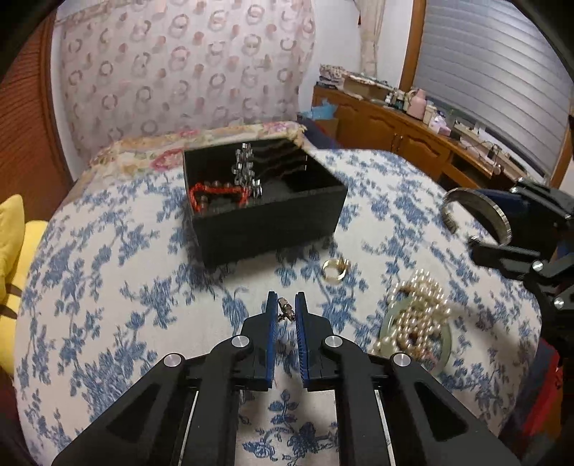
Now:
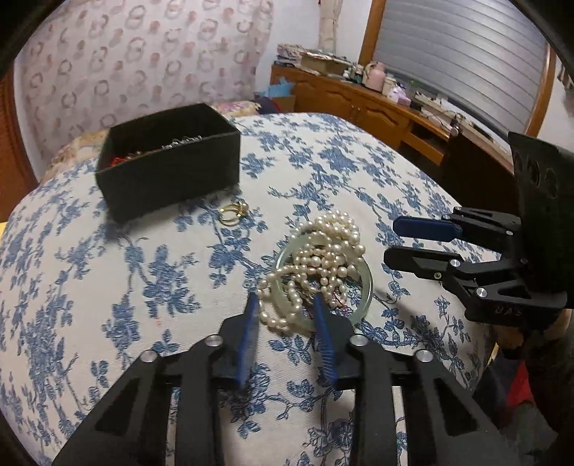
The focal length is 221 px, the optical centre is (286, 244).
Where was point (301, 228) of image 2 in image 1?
[397, 288]
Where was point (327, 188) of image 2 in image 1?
[408, 244]
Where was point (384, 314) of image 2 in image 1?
[454, 364]
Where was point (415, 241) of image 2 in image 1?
[475, 296]
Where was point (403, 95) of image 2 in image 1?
[443, 124]
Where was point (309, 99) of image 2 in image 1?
[351, 123]
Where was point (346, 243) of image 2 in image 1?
[437, 306]
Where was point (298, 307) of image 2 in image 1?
hidden
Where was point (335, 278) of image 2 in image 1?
[427, 337]
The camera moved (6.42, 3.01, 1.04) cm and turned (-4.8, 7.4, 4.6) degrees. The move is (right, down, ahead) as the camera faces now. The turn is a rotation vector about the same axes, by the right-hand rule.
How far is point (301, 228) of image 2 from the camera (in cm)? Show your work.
Same point in image 1: (397, 288)
Lens distortion: too large to triangulate
Depth by eye ~ 17.6 cm
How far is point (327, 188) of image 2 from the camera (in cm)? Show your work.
Same point in image 1: (408, 244)
Lens distortion: too large to triangulate
Depth by eye ~ 22.6 cm
